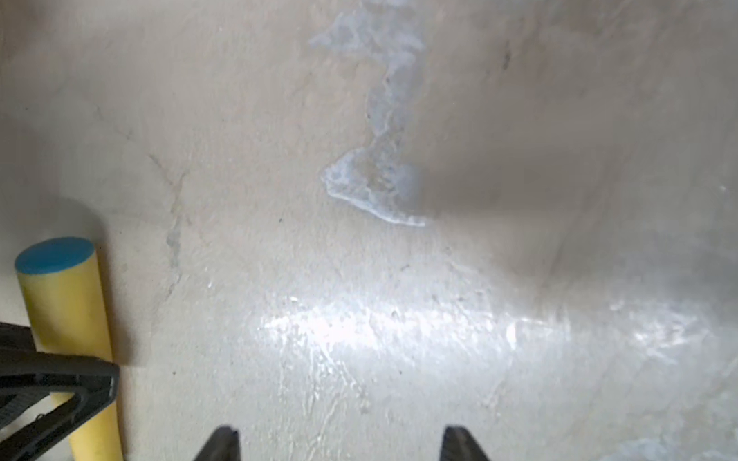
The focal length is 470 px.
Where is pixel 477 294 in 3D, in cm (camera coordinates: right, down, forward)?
(3.1, 1.7, 13.8)

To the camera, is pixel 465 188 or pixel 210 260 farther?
pixel 210 260

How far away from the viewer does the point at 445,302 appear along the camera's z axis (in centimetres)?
14.2

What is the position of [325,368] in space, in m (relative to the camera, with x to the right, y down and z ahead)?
(-0.016, 0.044, 0.163)

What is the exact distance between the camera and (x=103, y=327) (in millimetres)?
186

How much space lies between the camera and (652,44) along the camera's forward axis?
0.107 metres

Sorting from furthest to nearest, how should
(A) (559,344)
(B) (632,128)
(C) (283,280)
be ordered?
1. (C) (283,280)
2. (A) (559,344)
3. (B) (632,128)

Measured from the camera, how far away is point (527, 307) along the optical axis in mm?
135

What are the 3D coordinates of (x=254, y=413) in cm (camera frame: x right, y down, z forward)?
(-4.5, 6.5, 18.0)

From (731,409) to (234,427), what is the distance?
0.159 metres

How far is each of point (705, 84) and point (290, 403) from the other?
152mm

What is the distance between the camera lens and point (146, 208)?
168mm

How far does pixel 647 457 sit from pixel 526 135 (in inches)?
3.54

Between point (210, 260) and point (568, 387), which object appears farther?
point (210, 260)

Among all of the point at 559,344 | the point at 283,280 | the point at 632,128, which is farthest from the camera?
the point at 283,280

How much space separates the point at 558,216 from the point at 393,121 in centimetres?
4.9

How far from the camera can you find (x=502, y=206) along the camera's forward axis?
0.128 metres

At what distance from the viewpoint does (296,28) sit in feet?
0.427

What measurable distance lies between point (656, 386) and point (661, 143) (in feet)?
0.198

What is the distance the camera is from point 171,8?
0.461 feet

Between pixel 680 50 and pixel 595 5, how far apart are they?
20mm

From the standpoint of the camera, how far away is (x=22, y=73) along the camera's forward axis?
0.550 feet

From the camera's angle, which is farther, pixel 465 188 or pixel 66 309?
pixel 66 309
